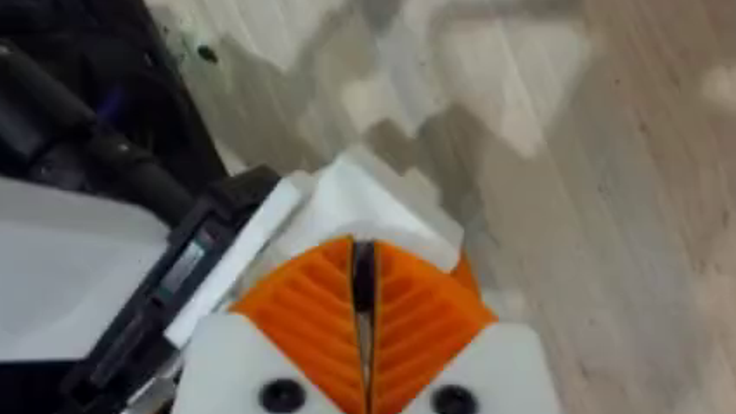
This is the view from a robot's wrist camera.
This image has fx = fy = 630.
The camera is separated from point 194,252 by 20.6 cm.
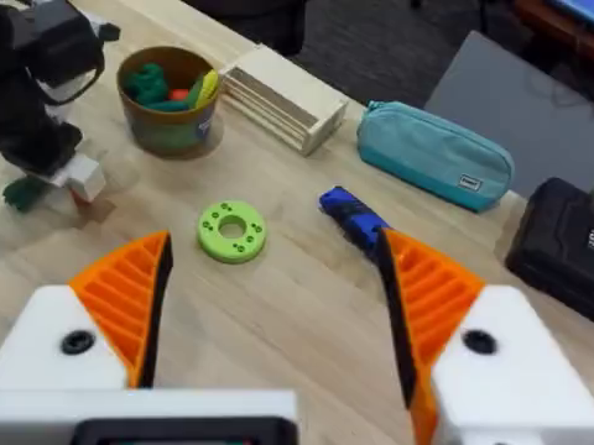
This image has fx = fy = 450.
The camera is separated from point 469,58 by 154.2 cm.
